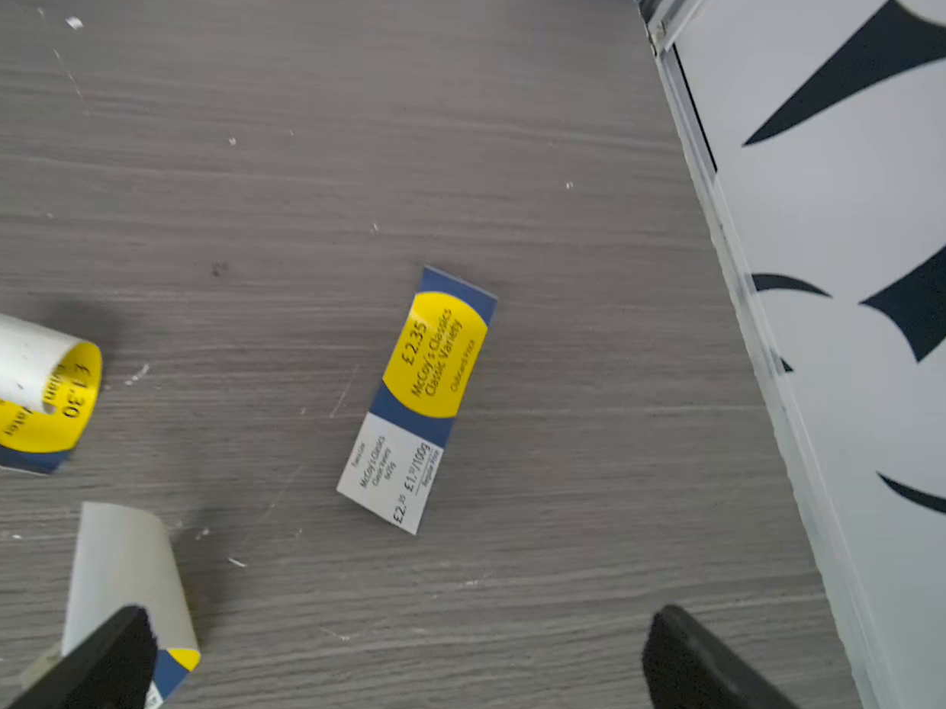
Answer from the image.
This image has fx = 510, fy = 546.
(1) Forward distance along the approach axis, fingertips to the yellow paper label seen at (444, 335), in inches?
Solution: 6.6
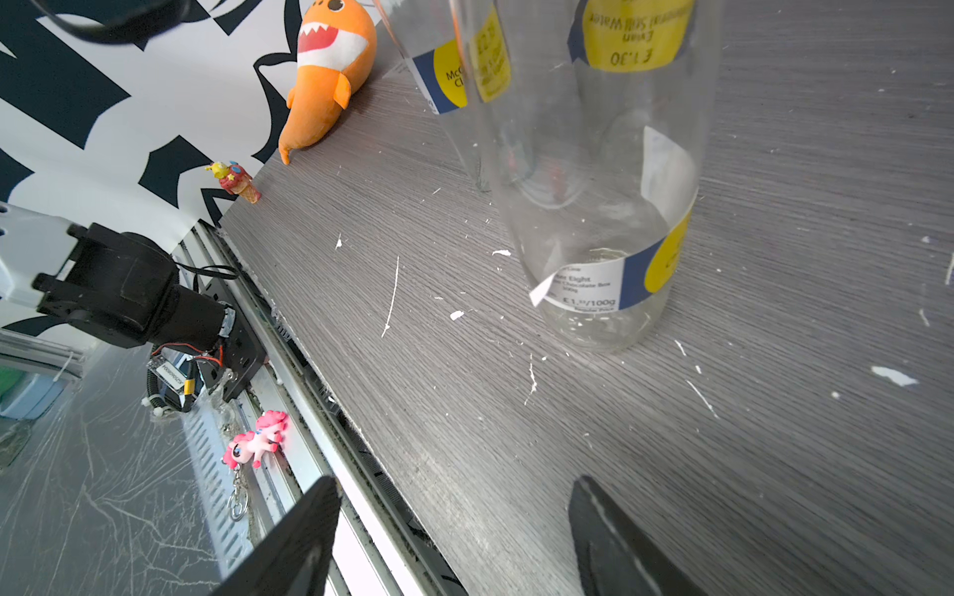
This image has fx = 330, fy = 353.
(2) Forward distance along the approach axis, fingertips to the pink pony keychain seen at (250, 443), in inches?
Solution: 5.6
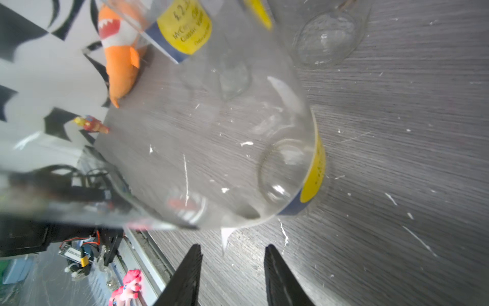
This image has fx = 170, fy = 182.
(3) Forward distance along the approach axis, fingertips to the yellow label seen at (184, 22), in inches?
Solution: 3.9
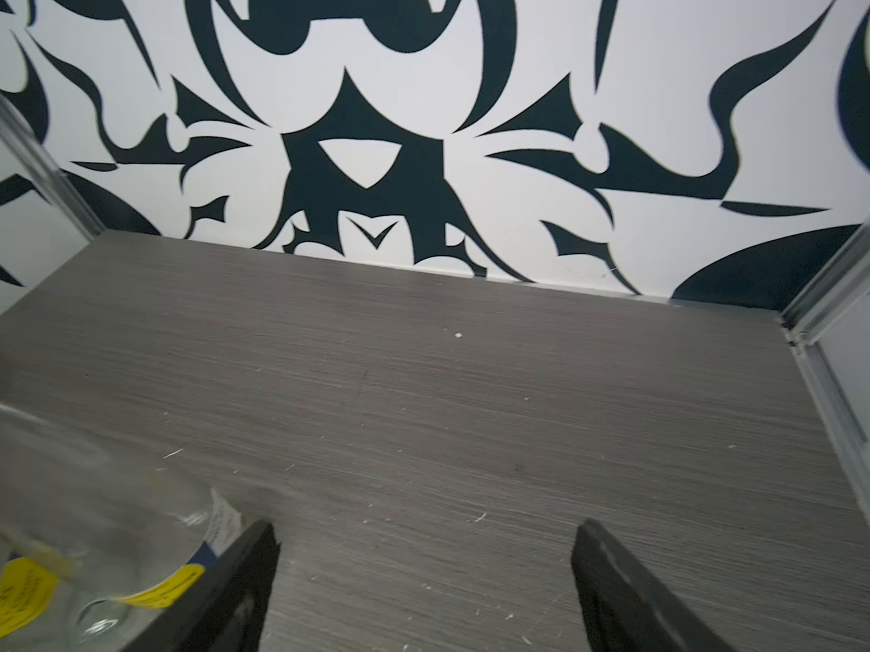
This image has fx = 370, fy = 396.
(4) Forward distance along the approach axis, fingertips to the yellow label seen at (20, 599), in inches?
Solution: 2.9
